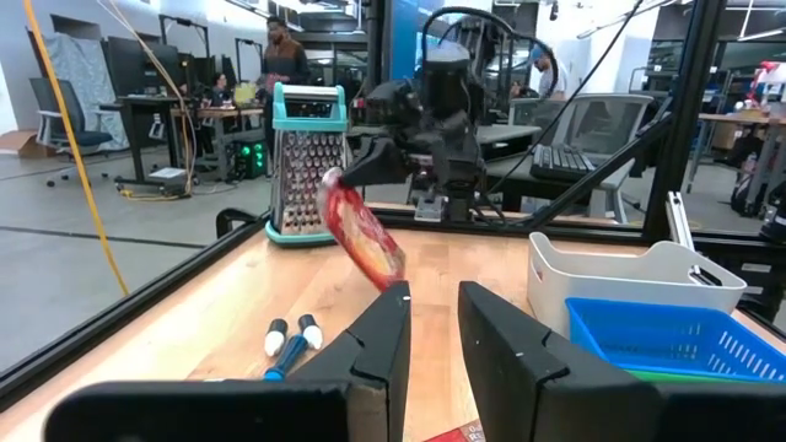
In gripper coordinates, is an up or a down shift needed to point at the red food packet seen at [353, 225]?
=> Down
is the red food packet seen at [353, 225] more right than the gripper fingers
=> No
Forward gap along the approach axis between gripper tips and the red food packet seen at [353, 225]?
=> 0.325 m
